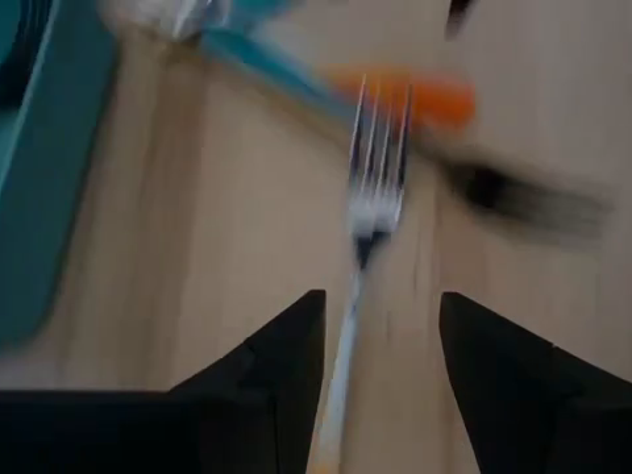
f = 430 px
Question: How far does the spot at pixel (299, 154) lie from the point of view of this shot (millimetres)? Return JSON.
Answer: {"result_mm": 197}

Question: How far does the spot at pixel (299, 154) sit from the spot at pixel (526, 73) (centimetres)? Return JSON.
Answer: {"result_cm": 11.1}

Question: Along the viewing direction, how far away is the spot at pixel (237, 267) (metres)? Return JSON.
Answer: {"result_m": 0.190}

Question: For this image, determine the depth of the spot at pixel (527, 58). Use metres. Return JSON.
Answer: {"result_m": 0.190}

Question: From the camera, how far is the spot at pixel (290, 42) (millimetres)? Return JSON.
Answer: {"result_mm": 208}

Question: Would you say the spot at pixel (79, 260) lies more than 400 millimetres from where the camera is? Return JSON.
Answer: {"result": false}

